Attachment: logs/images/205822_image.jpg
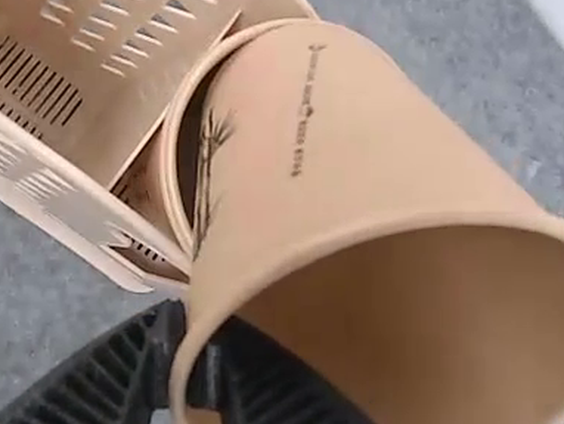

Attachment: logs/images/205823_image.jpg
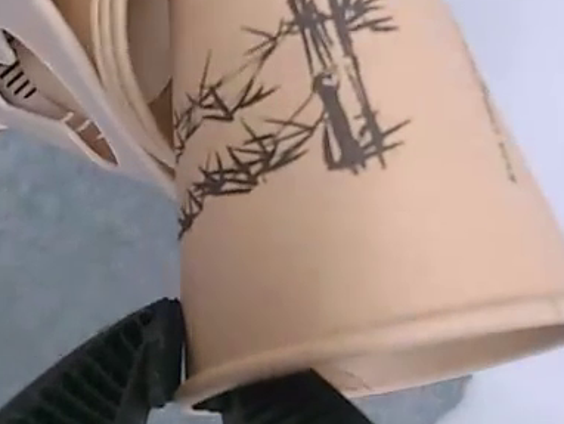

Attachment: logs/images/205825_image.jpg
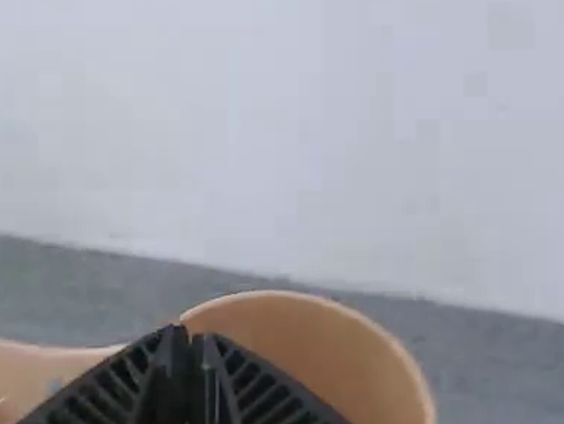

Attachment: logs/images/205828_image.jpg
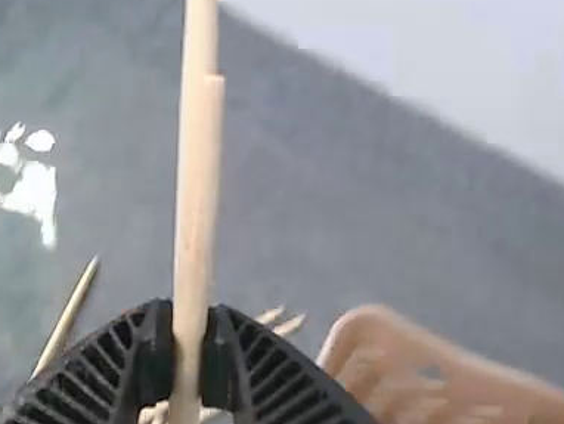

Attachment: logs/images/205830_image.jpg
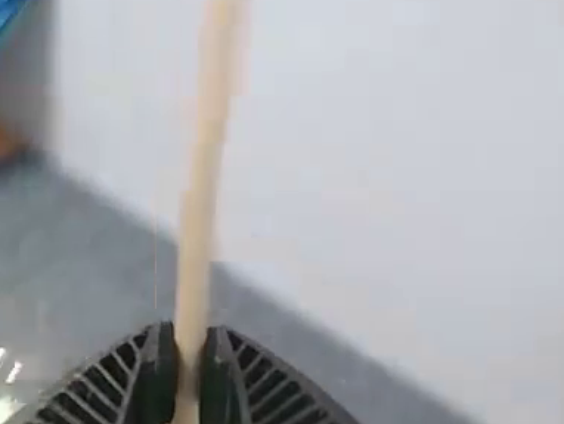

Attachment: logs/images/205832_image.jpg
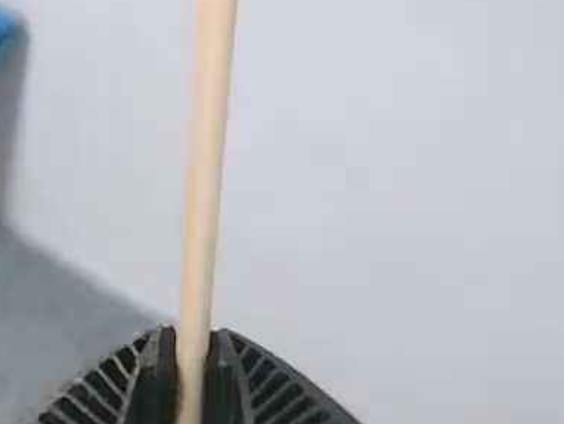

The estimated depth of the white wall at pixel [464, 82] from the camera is four hundred twelve millimetres.
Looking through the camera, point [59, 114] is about five hundred seventy-five millimetres away.
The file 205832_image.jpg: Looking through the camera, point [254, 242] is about five hundred seventeen millimetres away.
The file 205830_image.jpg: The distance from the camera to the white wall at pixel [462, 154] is four hundred sixty millimetres.
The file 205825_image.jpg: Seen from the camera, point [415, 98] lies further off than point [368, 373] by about two hundred twenty-five millimetres.
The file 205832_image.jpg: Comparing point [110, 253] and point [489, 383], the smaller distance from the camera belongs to point [489, 383].
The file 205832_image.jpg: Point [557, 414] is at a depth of four hundred forty-five millimetres.
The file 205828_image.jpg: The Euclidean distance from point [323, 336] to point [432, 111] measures one hundred ninety-eight millimetres.
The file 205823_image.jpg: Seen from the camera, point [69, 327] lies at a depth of three hundred thirty-four millimetres.
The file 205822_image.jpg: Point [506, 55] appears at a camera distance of four hundred forty-nine millimetres.
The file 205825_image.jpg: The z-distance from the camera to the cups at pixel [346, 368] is two hundred one millimetres.
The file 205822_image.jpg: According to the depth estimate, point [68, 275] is three hundred millimetres from the camera.
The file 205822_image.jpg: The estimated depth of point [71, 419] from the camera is ninety-four millimetres.
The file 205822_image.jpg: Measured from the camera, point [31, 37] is two hundred eighty-three millimetres away.
